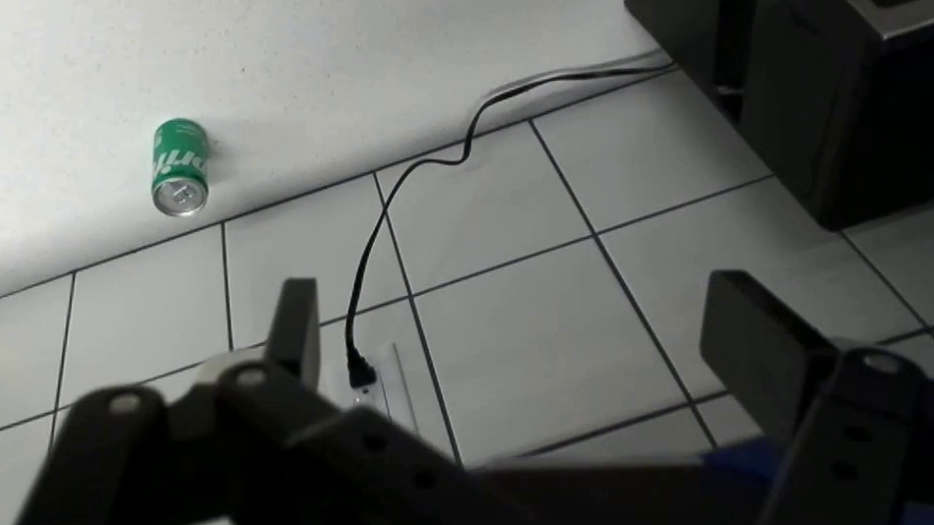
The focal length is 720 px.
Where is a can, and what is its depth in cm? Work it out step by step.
Pixel: (178, 171)
Edges: (153, 167), (206, 167)
Size in the image = 206 - 153 = 53 px
Real size ~ 5.3 cm
Depth = focal length * real size / size in the image = 720 * 5.3 / 53 = 72.0 cm
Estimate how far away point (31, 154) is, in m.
0.788
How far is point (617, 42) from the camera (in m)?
0.839
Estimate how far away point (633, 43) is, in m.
0.843
